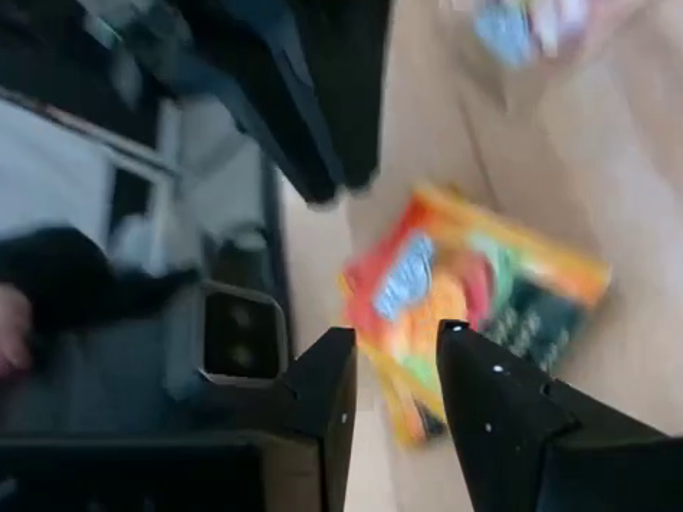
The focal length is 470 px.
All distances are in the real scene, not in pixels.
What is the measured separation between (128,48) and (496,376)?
0.178 metres

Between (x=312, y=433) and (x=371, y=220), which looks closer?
(x=312, y=433)

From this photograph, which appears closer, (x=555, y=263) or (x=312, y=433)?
(x=312, y=433)

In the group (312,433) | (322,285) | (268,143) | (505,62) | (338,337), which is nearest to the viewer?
(312,433)

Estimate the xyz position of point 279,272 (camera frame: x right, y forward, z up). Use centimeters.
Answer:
(-3.2, 24.6, -0.9)

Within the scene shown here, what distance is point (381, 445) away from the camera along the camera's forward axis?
6.77 inches

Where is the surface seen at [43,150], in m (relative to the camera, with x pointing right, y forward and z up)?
(-1.290, 2.062, 0.458)

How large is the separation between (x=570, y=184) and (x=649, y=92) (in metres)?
0.036

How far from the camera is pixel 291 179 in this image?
16.6 cm

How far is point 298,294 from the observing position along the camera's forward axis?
0.231m

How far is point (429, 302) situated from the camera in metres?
0.158

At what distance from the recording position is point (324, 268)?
22.4cm

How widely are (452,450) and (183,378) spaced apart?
10.4cm

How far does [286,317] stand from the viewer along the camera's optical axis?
23.0 cm

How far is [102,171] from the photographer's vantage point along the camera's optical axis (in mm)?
2183

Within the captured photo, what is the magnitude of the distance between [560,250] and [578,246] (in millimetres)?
11

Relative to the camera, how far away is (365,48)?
0.479 feet

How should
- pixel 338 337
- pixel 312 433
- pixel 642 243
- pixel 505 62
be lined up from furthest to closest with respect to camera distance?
pixel 505 62, pixel 642 243, pixel 338 337, pixel 312 433

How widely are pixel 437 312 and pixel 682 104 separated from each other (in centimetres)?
9.7

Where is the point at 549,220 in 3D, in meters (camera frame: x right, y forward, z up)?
(0.070, 0.155, 0.012)

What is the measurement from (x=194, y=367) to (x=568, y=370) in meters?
0.132

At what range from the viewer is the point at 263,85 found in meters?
0.164

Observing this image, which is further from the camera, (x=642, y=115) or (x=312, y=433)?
(x=642, y=115)
